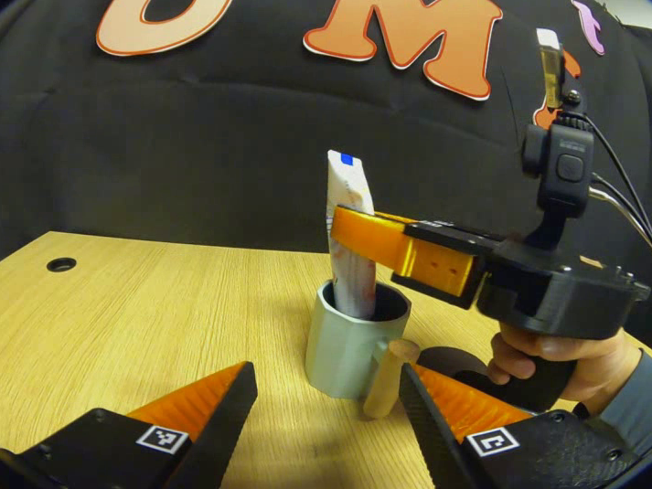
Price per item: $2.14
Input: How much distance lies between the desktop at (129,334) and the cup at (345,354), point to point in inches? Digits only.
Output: 9.1
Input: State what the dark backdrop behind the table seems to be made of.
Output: The backdrop seems to be made of black fabric.
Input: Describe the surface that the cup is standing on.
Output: The cup stands on a light yellowish tabletop with a wood-grain pattern.
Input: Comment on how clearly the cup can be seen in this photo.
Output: The cup is lit well enough to be seen clearly, though the image is a little soft.
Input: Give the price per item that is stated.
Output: $2.14
